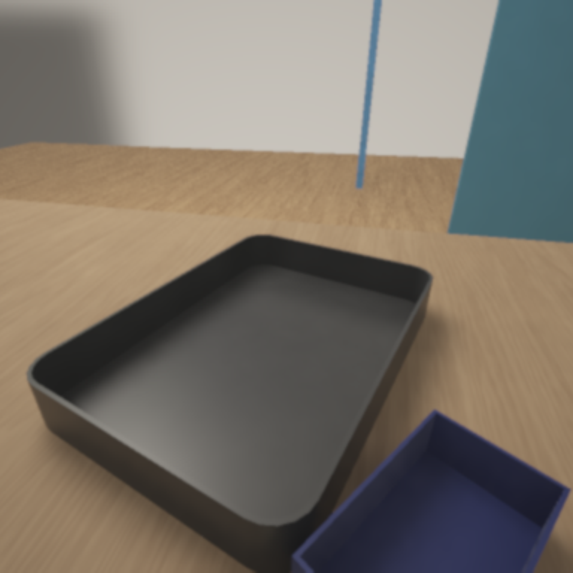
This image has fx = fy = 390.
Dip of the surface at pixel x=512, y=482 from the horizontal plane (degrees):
90 deg
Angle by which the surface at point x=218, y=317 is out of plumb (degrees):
90 deg
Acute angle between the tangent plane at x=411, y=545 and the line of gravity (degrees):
90 deg
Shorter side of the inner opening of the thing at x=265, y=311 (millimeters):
170 mm
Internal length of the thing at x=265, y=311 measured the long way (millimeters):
240 mm
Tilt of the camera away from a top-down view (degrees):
61 deg
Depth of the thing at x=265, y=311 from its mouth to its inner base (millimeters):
32 mm
